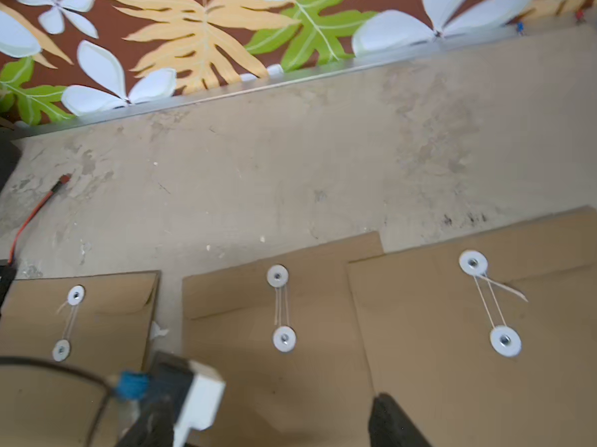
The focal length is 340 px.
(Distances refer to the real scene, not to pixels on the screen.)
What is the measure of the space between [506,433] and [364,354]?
12.3cm

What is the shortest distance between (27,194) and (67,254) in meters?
0.15

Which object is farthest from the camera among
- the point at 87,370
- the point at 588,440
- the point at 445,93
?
the point at 445,93

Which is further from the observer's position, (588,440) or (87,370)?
(87,370)

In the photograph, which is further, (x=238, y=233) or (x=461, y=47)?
(x=461, y=47)

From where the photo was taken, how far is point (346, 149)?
0.43 metres

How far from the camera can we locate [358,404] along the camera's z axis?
32.3 cm

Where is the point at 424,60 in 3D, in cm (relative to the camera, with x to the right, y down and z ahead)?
(16.7, -20.4, 46.9)

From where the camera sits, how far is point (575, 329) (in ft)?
1.05

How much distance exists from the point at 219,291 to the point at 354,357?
6.45 inches

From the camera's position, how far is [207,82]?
1.792ft

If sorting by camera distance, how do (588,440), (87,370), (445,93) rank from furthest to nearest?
1. (445,93)
2. (87,370)
3. (588,440)

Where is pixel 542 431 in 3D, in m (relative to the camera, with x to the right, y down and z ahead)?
(0.197, 0.159, 0.295)

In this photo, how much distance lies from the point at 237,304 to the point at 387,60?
374 millimetres

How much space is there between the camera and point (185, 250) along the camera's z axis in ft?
1.38

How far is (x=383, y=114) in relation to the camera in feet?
1.46

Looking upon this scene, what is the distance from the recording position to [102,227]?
460mm

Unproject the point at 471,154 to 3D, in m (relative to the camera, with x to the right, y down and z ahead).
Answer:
(0.194, -0.073, 0.402)

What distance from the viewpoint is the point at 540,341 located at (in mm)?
321

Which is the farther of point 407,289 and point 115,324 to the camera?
point 115,324

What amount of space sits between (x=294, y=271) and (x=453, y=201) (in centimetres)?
18.7

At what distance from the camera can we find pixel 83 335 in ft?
1.31

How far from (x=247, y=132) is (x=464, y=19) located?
32.6 cm
